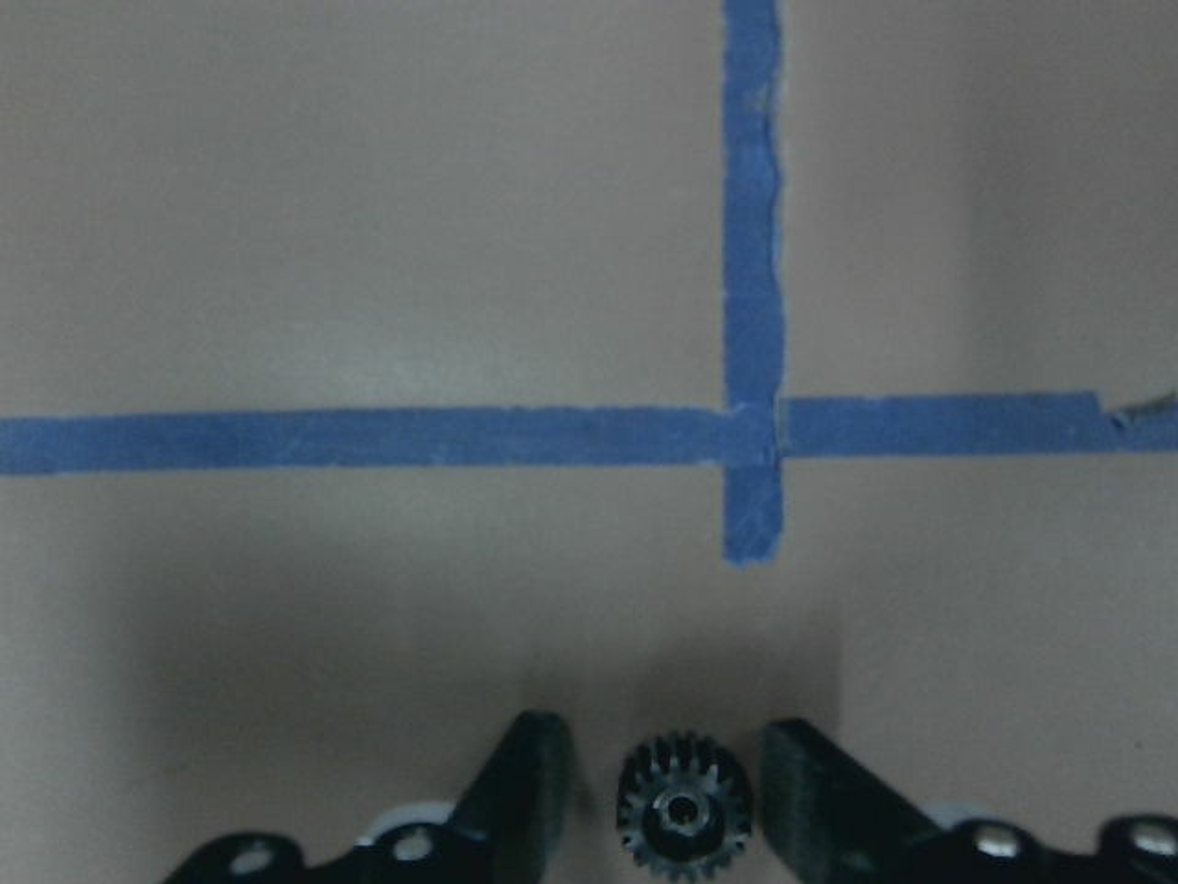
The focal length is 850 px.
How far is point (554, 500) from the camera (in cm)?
14.6
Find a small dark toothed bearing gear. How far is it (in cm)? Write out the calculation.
Pixel: (685, 796)
Opposite edges: (617, 807), (751, 807)
Size in the image = 751 - 617 = 134 px
True size ≈ 2.2 cm
Depth = focal length * true size / size in the image = 850 * 2.2 / 134 = 14.0 cm
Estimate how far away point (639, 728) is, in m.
0.149
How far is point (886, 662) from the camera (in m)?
0.145
